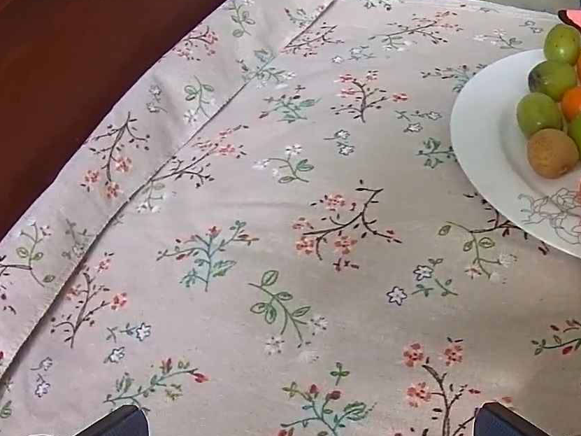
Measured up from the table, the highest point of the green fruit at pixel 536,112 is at 2.8 cm.
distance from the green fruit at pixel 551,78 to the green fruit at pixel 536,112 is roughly 4.4 cm
